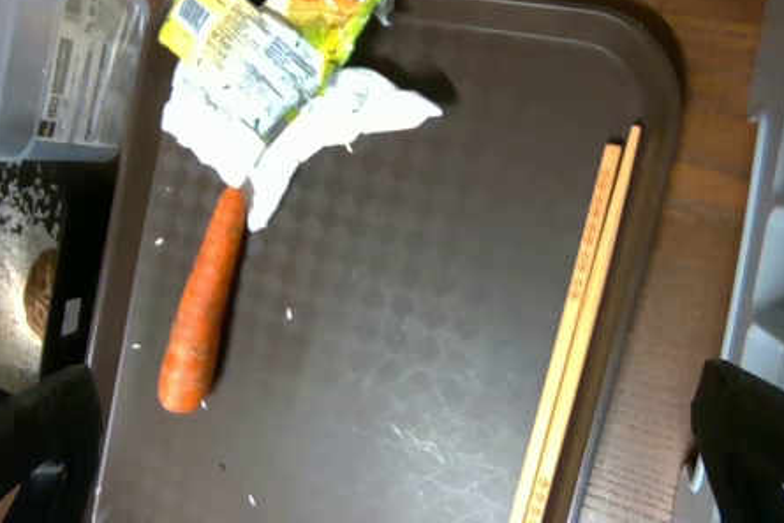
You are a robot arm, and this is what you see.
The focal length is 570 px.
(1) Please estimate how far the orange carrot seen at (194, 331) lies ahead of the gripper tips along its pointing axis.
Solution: Around 18.6 centimetres forward.
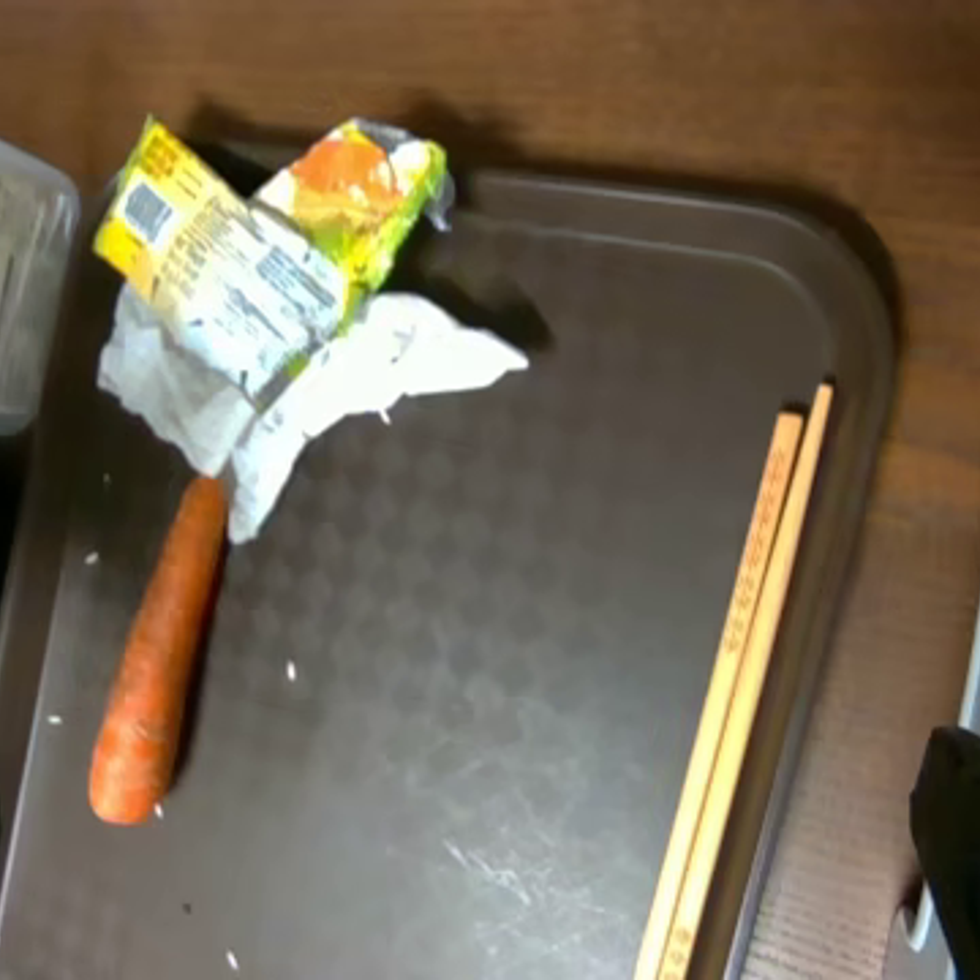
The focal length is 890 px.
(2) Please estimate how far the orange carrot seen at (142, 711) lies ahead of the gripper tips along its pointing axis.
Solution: Around 18.2 centimetres forward.
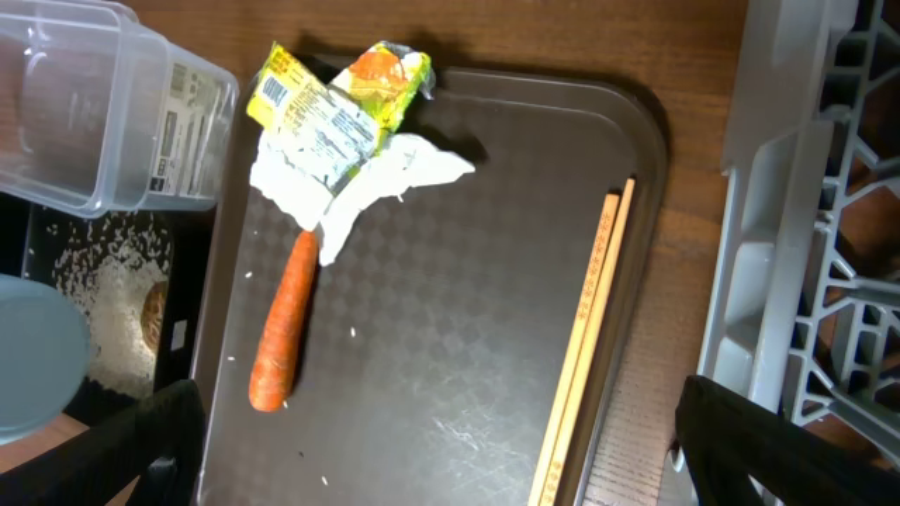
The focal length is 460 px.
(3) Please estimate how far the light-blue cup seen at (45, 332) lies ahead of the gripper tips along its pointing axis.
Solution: Around 16.6 centimetres forward.
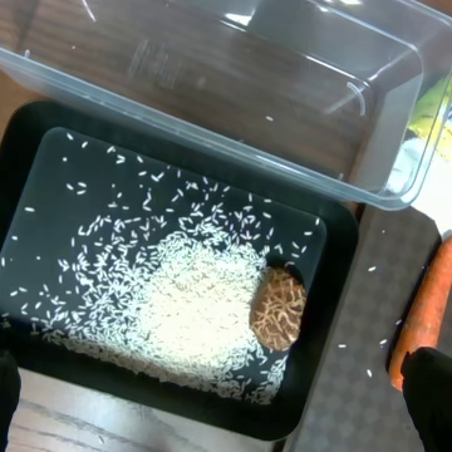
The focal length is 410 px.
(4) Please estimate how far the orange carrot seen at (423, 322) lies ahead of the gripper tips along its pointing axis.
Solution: Around 19.3 centimetres forward.
